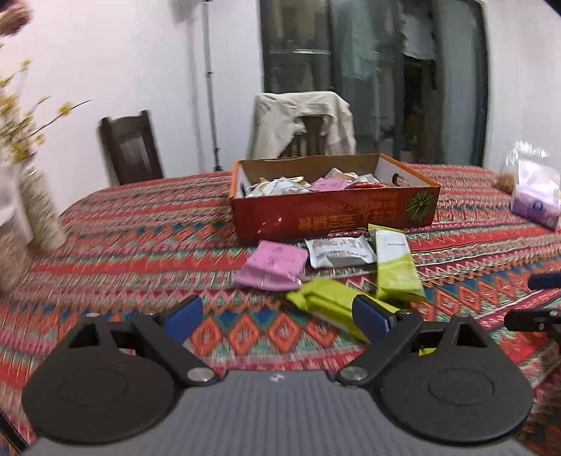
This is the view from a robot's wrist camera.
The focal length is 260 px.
depth of pixel x=159, y=203
A: 18cm
B: 53cm
C: 37cm
D: 25cm
B: 53cm

What's the 3D distance pixel x=180, y=142 to pixel x=197, y=68?
A: 57cm
B: 30cm
A: 57cm

Pixel x=387, y=107: more than 420cm from the lens or not?
A: Yes
B: No
B: No

At what distance from the camera does pixel x=197, y=68 appear?
A: 1021cm
B: 281cm
C: 148cm
D: 536cm
C: 148cm

how far is pixel x=450, y=106 from pixel x=246, y=129 in real life
A: 113cm
B: 194cm
C: 66cm
D: 333cm
B: 194cm

Estimate depth: pixel x=450, y=106.
A: 41cm
B: 68cm
C: 114cm
D: 189cm
D: 189cm

